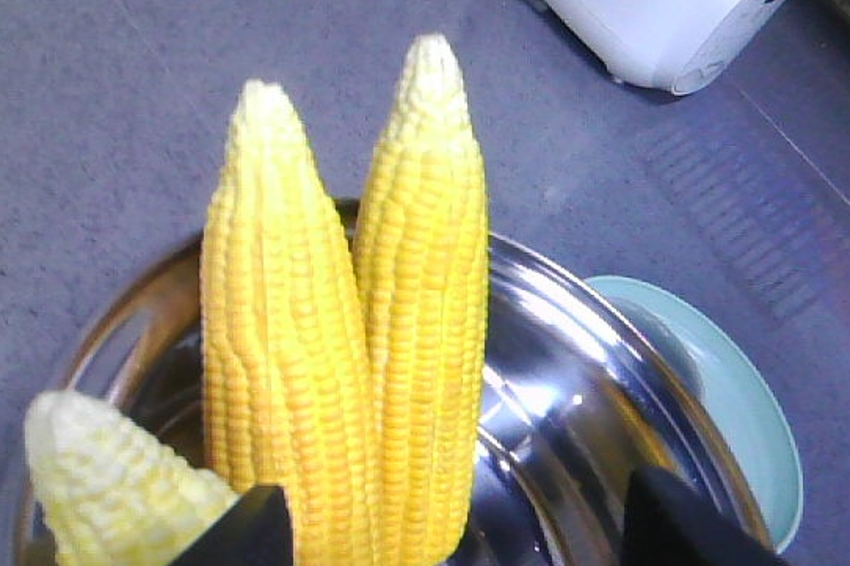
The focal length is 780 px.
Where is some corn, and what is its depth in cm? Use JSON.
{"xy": [421, 246], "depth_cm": 24.6}
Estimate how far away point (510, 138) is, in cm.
62.2
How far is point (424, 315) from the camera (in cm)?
25.1
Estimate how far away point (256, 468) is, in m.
0.22
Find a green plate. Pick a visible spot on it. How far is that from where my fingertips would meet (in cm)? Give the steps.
Where the fingertips would meet: at (457, 527), depth ≈ 12.0 cm
Green plate: at (734, 395), depth ≈ 53.9 cm
Forward = object depth - fingertip depth = 53.9 - 12.0 = 41.9 cm
Right of the fingertips ≈ 19.2 cm
Down from the fingertips ≈ 1.3 cm
Total distance = √(forward² + right² + down²) = √(41.9² + 19.2² + 1.3²) = 46.1 cm
